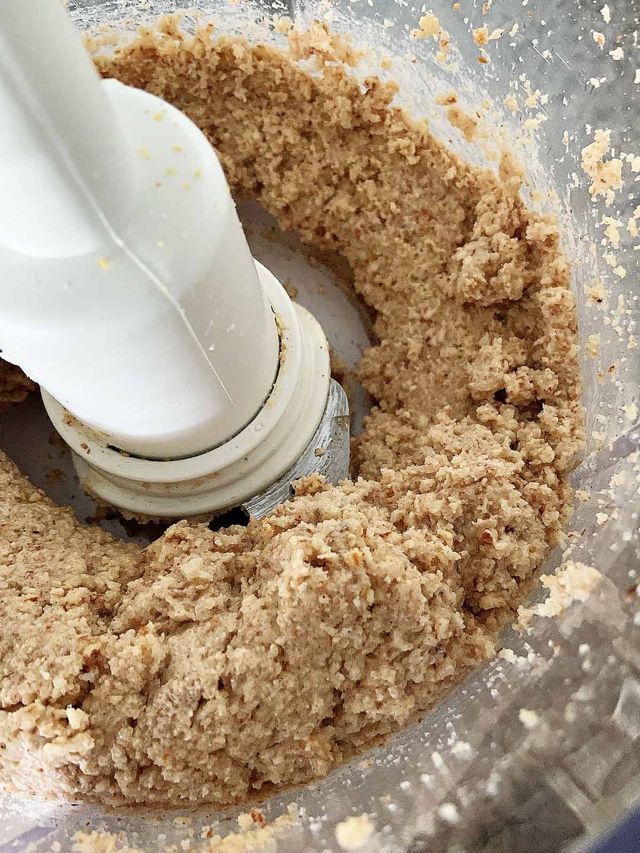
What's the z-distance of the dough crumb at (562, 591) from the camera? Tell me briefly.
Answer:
Depth: 20.4 cm.
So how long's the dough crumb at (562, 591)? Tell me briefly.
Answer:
1.8 cm, roughly.
